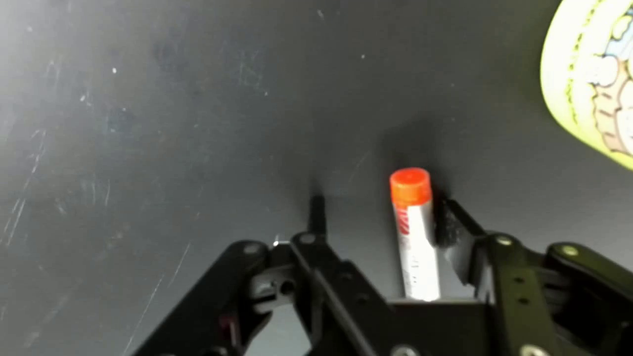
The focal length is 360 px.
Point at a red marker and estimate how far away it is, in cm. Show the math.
Location: (417, 252)
Opposite edges: (398, 236), (434, 232)
Size in the image = sqrt((434 - 398)^2 + (236 - 232)^2) = 36 px
True size: about 1.6 cm
Distance = focal length * true size / size in the image = 360 * 1.6 / 36 = 16.0 cm
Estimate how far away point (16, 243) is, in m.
0.176
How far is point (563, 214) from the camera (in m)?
0.175
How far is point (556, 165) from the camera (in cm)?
16.2
